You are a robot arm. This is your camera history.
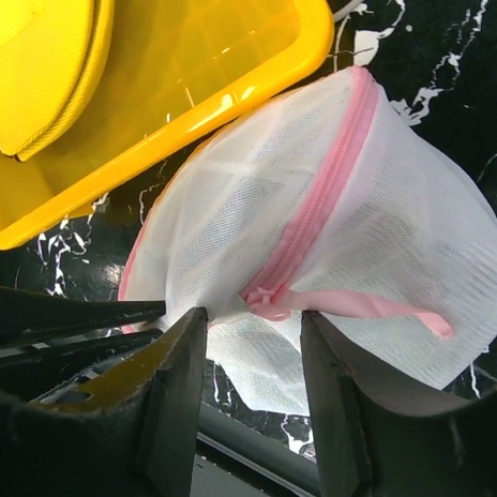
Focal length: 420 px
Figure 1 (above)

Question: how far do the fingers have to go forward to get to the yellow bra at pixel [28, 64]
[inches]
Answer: It's 7in.

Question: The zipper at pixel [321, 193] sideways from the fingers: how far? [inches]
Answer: Around 1in to the right.

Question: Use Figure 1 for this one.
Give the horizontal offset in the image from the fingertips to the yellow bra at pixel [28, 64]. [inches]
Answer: For the yellow bra at pixel [28, 64]: 5in to the left.

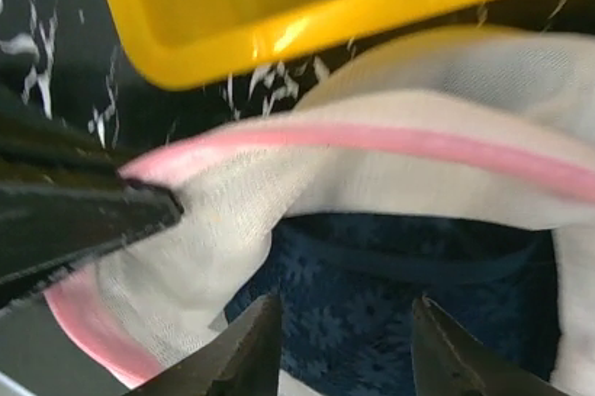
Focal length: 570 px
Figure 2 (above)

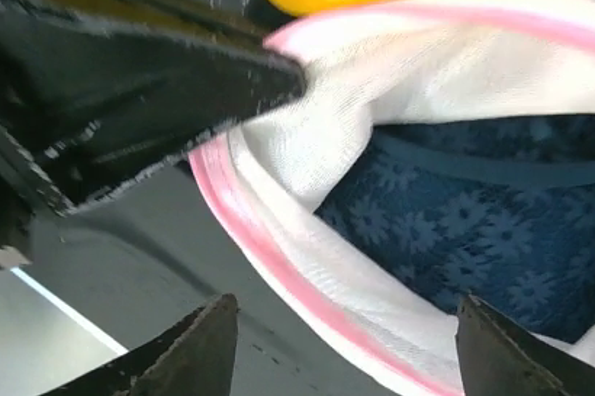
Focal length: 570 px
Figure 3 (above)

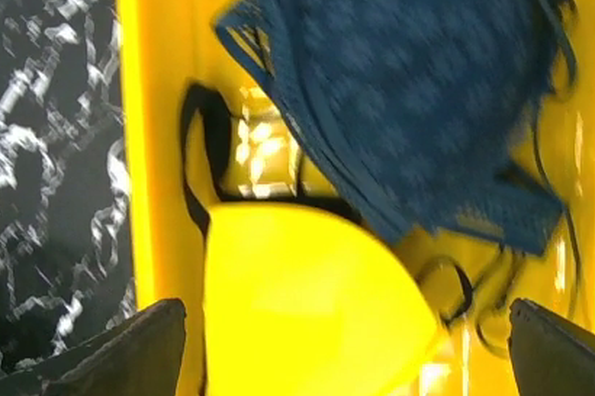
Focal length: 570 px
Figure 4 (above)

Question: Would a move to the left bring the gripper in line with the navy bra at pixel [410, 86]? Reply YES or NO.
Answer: NO

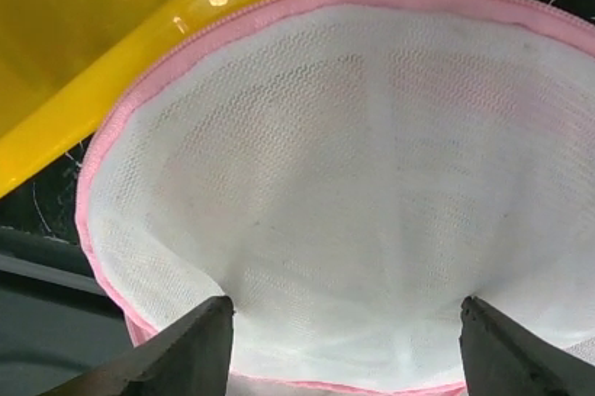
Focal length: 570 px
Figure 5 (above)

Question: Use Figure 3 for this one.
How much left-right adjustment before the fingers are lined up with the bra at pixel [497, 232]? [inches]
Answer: Roughly 2in to the right.

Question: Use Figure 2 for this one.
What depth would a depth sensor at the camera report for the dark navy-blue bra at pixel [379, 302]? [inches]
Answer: The depth is 7in.

